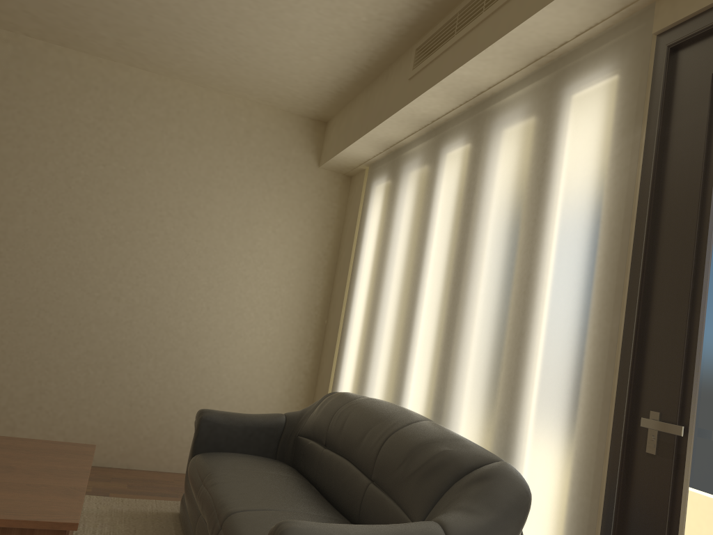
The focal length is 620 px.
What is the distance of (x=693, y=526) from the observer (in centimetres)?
178

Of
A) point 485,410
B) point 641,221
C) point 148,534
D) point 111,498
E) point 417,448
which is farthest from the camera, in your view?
point 111,498

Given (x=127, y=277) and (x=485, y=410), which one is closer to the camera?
(x=485, y=410)

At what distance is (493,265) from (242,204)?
266 cm

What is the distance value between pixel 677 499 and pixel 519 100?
1.89 m

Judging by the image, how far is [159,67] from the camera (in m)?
4.70

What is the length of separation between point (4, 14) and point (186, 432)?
10.6 feet

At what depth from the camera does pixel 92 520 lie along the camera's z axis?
340 centimetres

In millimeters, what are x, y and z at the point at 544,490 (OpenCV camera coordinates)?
(694, 825, 2283)

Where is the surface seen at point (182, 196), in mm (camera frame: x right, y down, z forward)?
(-1363, -560, 4843)

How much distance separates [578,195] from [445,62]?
45.8 inches

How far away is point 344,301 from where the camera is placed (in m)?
4.89

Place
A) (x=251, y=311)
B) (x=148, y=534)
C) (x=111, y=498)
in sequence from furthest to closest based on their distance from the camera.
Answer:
1. (x=251, y=311)
2. (x=111, y=498)
3. (x=148, y=534)

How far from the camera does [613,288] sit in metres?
2.16

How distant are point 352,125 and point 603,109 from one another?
2.41 metres

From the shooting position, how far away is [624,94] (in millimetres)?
2300

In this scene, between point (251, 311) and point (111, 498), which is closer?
point (111, 498)

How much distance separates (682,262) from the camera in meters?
1.95

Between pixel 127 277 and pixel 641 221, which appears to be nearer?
pixel 641 221

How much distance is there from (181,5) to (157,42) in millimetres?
653

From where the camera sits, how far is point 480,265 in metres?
3.02

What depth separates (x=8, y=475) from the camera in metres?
2.38

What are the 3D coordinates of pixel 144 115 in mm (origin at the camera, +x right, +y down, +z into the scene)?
(-1641, -1172, 4780)
